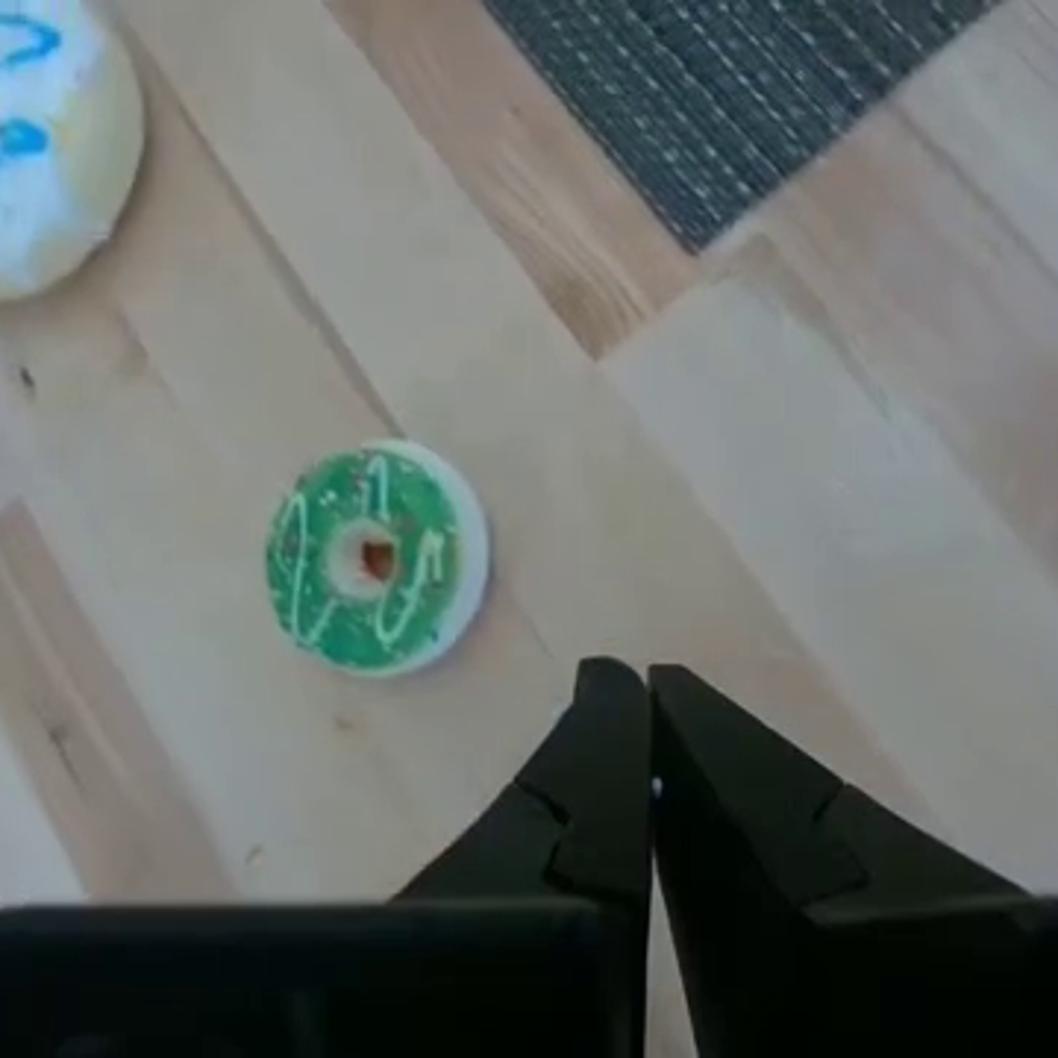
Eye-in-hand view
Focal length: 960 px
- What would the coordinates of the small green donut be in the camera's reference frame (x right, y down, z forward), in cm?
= (-3.6, 0.1, 19.5)
